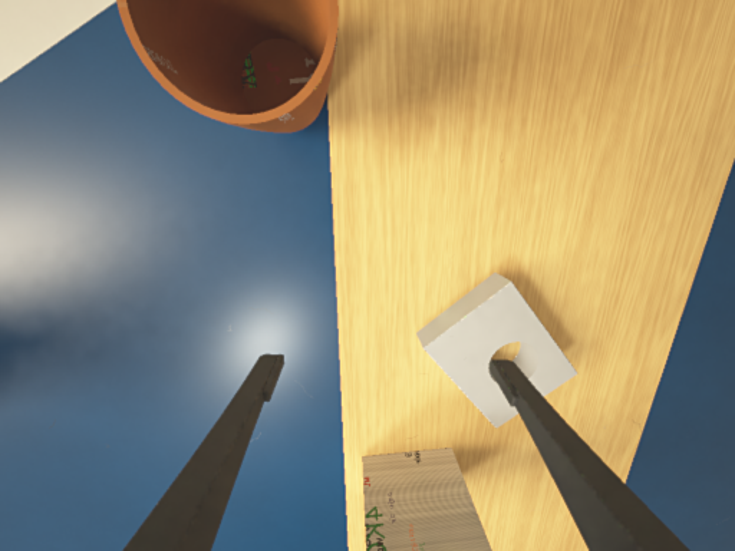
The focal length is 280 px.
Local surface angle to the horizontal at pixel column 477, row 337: 0 deg
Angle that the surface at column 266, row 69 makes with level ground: 0 deg
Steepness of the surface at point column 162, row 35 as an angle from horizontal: 84 deg
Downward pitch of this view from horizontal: 73 deg
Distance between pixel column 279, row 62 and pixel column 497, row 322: 19.5 centimetres
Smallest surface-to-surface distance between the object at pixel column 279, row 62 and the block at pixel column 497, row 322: 14.0 centimetres
